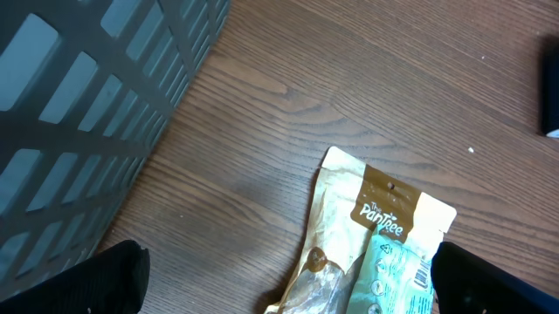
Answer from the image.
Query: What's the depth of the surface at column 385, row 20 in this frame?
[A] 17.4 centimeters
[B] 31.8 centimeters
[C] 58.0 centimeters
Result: [B]
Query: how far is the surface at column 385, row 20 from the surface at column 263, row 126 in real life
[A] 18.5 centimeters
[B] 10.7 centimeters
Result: [A]
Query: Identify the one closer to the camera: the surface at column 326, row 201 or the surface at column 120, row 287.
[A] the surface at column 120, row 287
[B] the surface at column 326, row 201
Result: [A]
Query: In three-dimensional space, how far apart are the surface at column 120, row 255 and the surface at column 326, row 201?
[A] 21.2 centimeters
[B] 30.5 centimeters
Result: [A]
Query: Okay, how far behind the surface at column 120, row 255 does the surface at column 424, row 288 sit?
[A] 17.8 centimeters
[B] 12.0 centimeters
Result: [A]
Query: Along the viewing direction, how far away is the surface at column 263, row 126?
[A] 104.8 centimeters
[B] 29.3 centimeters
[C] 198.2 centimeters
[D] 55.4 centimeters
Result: [B]
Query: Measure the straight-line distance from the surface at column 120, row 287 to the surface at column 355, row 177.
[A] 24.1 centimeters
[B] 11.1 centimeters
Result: [A]
